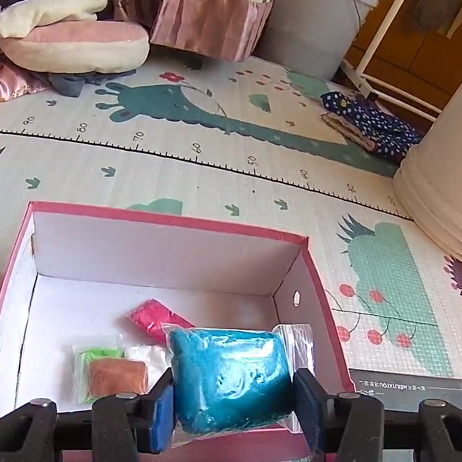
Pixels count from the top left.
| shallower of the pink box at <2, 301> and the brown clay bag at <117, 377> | the pink box |
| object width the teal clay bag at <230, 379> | 4.1 centimeters |
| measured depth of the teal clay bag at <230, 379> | 12.8 centimeters |
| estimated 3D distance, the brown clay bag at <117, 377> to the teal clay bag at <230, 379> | 22.3 centimeters |
